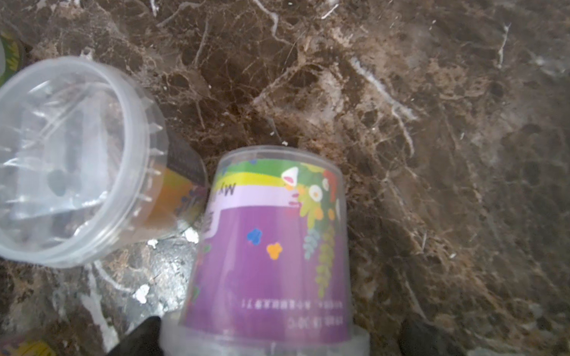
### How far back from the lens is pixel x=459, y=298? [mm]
117

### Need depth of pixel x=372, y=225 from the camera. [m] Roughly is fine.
0.13

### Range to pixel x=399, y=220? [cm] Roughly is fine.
13

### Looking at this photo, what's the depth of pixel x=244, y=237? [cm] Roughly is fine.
9

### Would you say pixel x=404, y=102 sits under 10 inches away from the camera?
Yes

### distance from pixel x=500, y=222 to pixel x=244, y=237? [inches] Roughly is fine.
5

